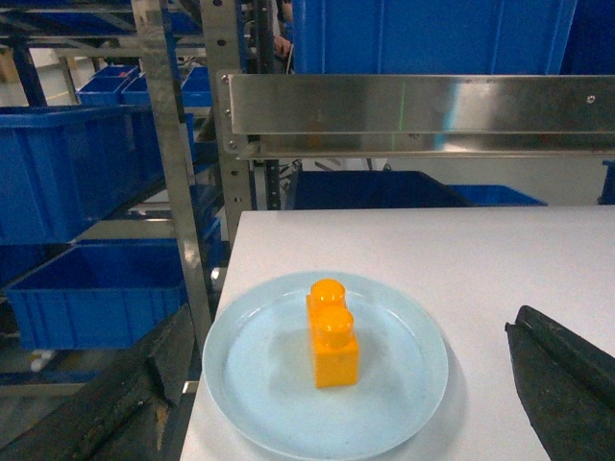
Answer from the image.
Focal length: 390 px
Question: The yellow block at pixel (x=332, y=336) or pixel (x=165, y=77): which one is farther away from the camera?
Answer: Pixel (x=165, y=77)

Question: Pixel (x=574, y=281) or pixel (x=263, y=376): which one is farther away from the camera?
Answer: Pixel (x=574, y=281)

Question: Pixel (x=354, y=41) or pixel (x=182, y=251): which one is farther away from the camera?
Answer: Pixel (x=182, y=251)

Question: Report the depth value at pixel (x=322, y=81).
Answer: ~43.7cm

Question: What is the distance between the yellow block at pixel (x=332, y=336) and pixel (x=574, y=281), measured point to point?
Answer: ~30.0cm

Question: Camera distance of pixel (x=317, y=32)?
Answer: ~43.3cm

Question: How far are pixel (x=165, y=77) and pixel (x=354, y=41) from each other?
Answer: ~26.7cm

